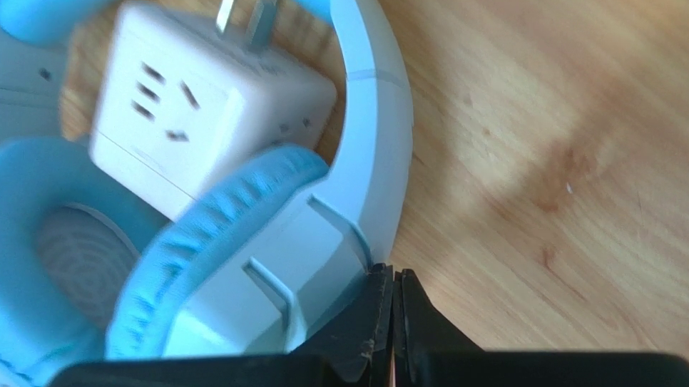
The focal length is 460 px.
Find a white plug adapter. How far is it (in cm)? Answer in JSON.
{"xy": [210, 98], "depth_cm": 13.7}
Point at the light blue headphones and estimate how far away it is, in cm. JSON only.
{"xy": [232, 279], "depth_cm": 11.3}
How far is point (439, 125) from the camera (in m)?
0.171
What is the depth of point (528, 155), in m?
0.163
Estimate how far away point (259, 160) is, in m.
0.134
